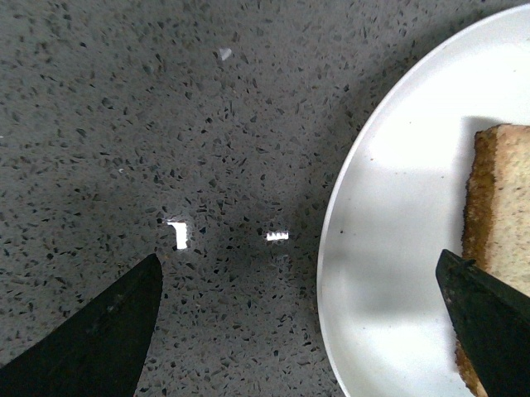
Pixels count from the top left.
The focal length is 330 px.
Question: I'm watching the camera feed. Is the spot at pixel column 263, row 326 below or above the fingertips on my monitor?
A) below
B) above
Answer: A

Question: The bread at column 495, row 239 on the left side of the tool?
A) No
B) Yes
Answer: A

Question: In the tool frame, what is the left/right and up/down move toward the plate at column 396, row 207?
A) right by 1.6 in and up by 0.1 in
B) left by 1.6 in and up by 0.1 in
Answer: A

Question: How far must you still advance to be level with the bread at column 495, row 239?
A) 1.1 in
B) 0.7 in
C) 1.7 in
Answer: B

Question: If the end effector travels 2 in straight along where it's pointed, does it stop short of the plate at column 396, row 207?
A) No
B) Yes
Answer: A

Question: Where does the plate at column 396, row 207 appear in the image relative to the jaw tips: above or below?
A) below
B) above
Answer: B

